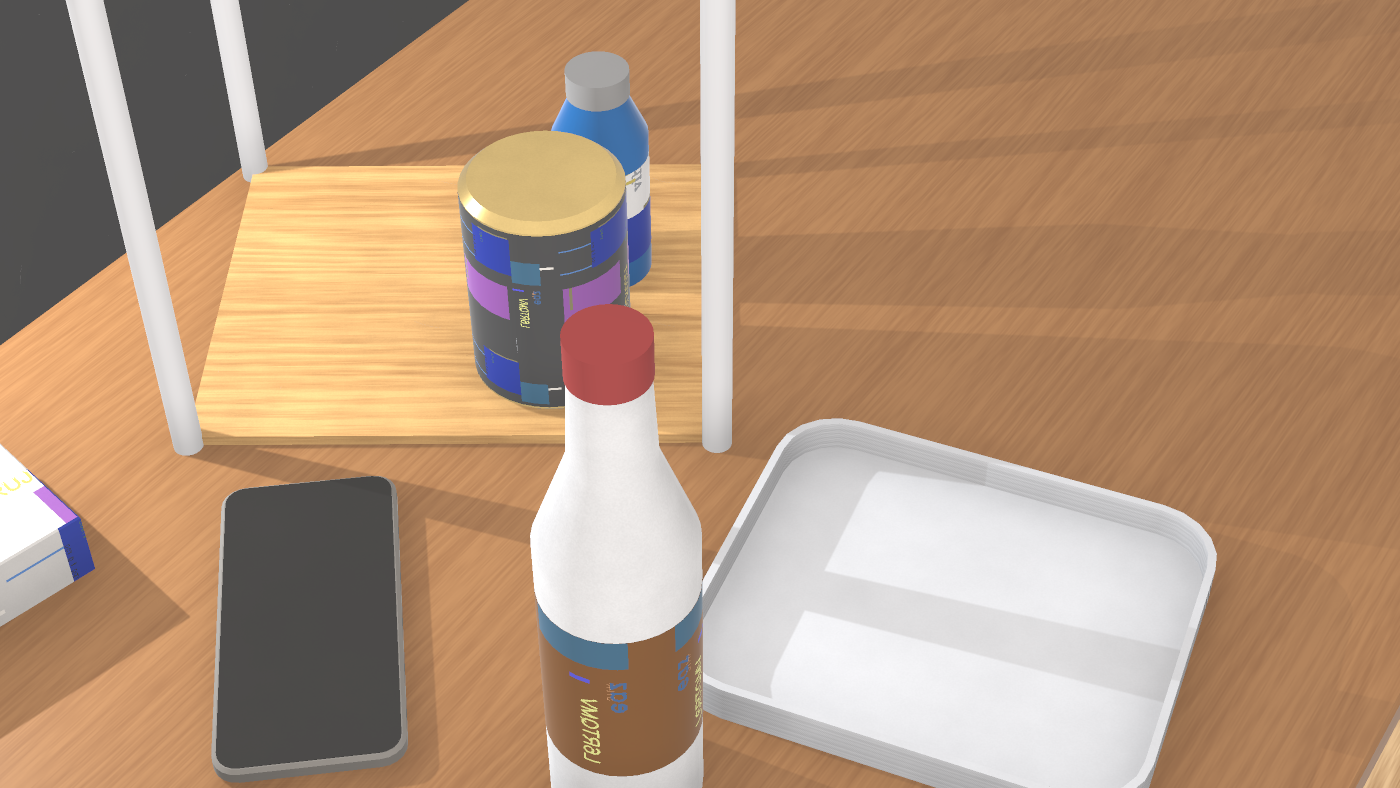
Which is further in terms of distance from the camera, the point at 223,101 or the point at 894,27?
the point at 223,101

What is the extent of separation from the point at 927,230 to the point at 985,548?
0.738 ft

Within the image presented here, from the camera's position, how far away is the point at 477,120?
115.9 cm

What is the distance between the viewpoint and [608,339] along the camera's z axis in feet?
2.218

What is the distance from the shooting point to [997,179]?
1.118m

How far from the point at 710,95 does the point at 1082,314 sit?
0.284m

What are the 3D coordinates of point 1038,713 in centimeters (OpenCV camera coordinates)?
(13.6, 12.8, 85.3)

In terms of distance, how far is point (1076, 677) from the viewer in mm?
867

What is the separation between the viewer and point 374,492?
36.96 inches

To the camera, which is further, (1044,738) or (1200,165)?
(1200,165)

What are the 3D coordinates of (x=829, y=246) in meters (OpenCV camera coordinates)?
(0.066, -0.075, 1.077)

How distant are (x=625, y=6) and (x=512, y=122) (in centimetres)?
12.9

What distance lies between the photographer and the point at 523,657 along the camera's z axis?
0.880 m

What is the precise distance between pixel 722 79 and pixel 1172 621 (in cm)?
29.5

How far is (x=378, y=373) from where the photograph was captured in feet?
3.283

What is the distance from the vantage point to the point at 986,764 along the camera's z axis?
835mm

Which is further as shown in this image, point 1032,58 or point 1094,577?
point 1032,58
